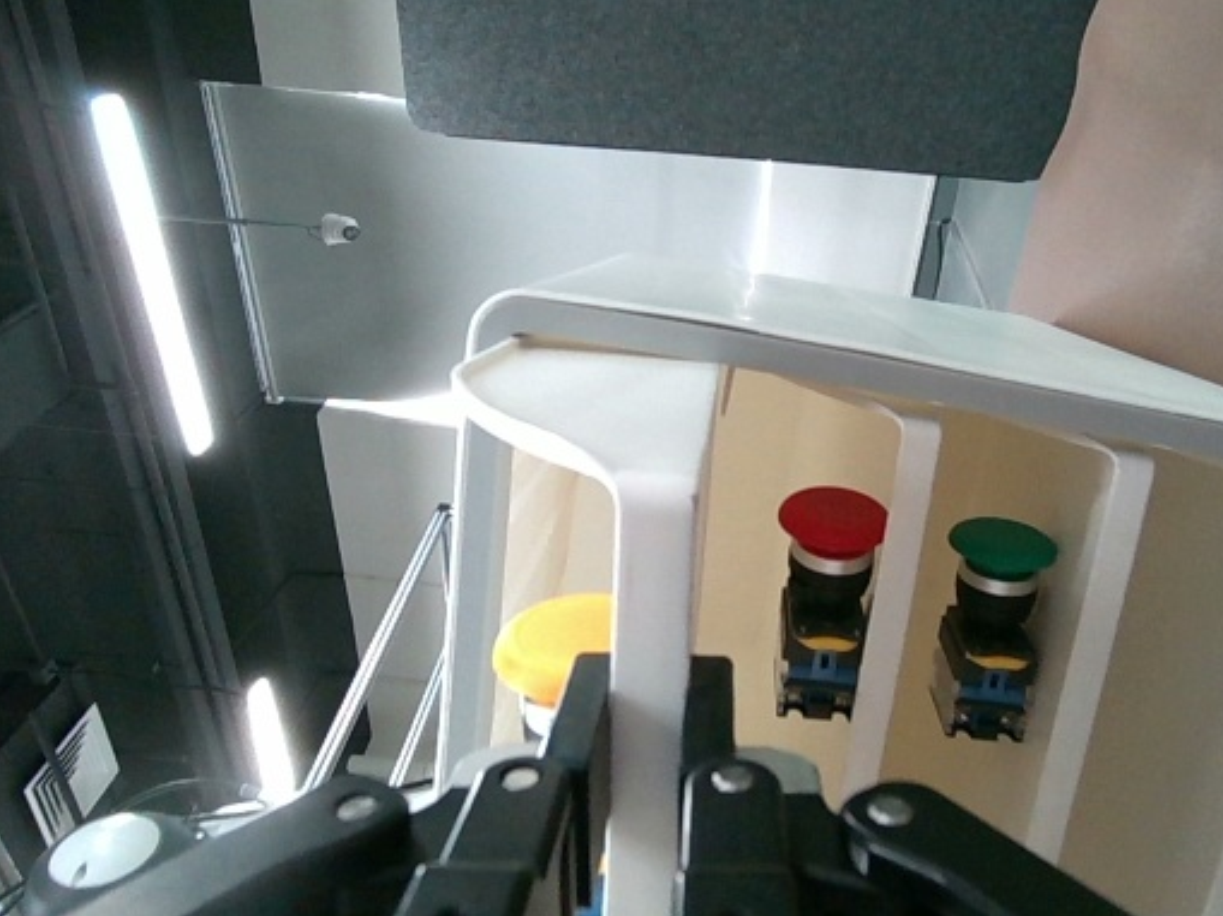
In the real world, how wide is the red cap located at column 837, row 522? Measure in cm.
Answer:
Something like 3.3 centimetres.
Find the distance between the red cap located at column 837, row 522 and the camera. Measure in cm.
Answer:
Around 29.6 centimetres.
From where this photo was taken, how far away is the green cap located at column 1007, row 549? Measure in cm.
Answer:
About 32.1 centimetres from the camera.
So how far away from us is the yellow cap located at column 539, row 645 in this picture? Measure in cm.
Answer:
About 23.9 centimetres.
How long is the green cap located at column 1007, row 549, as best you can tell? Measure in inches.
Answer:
Probably 1.4 inches.
